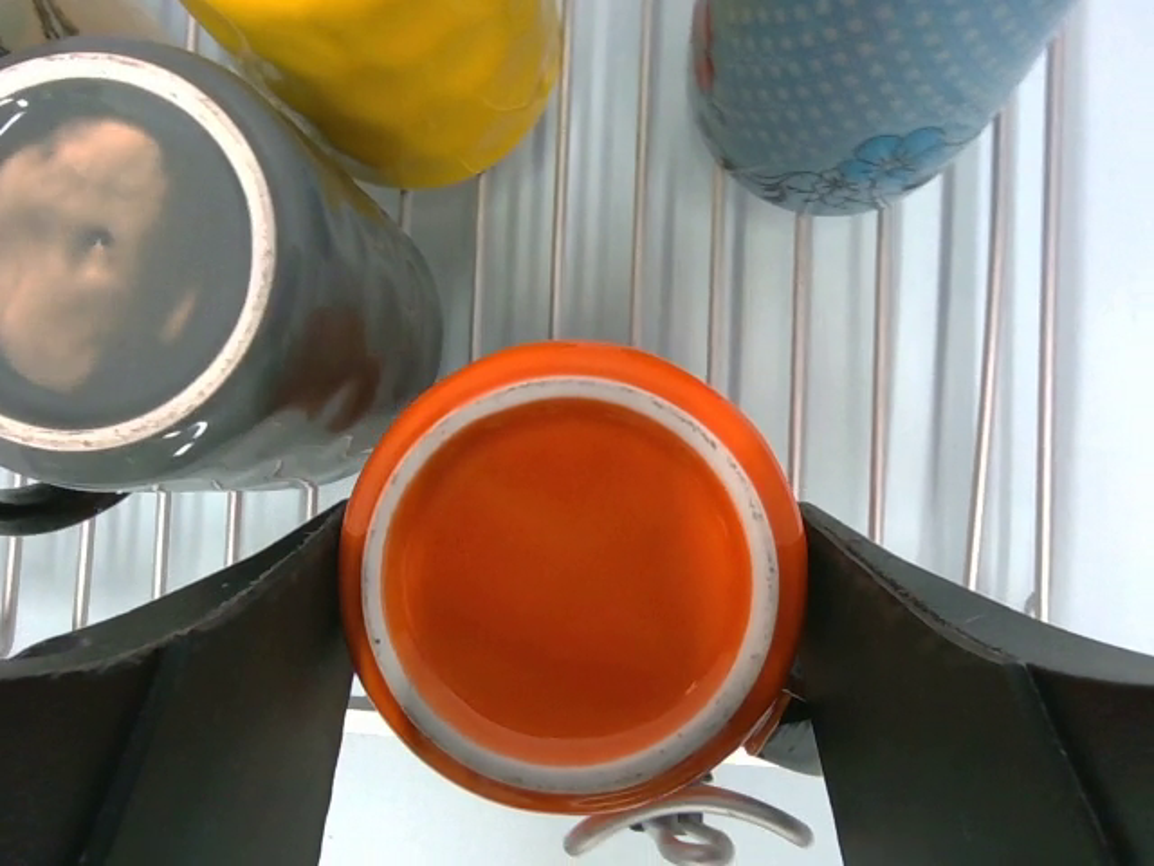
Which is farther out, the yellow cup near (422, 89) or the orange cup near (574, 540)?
the yellow cup

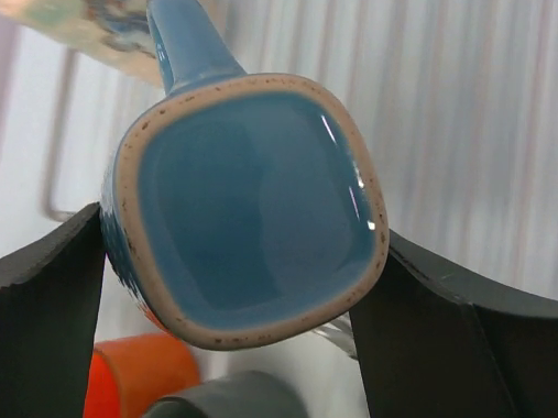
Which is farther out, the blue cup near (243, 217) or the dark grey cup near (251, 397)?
the dark grey cup

